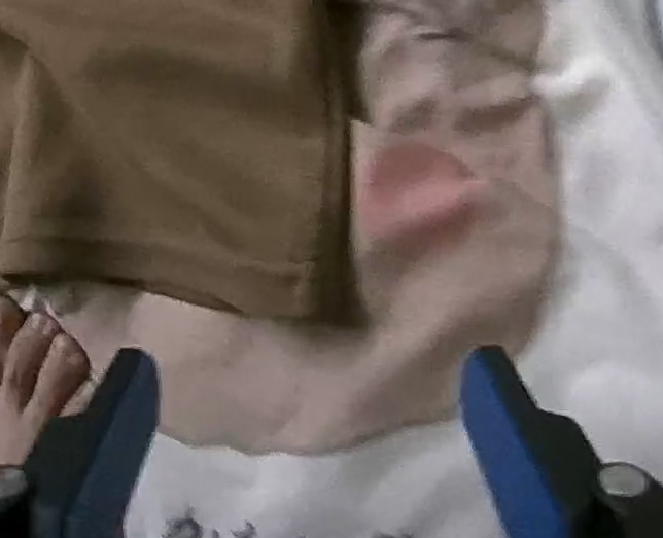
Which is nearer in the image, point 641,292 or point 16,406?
point 641,292

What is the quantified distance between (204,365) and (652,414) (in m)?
0.154

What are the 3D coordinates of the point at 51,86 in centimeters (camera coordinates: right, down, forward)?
(-11.4, -7.2, 23.1)

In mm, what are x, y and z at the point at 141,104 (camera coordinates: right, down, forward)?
(-68, -58, 214)

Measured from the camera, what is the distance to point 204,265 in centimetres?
22.0

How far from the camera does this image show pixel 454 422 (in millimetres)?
195

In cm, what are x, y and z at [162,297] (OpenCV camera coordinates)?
(-6.4, 1.2, 23.5)

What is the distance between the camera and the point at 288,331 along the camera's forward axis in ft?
0.704

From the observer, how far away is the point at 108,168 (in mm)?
227

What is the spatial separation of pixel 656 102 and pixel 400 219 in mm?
86

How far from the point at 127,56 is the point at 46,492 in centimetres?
17.6

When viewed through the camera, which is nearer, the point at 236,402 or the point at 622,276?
the point at 622,276

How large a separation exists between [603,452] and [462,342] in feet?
0.190

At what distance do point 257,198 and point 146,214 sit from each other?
47 mm

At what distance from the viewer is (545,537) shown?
0.286 ft

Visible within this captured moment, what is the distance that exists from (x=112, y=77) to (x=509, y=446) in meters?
0.187

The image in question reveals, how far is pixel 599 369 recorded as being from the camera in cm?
18.1

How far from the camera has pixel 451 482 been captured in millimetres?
195

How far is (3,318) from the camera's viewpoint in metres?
0.253

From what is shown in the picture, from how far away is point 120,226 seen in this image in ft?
0.752

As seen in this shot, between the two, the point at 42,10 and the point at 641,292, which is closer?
the point at 641,292
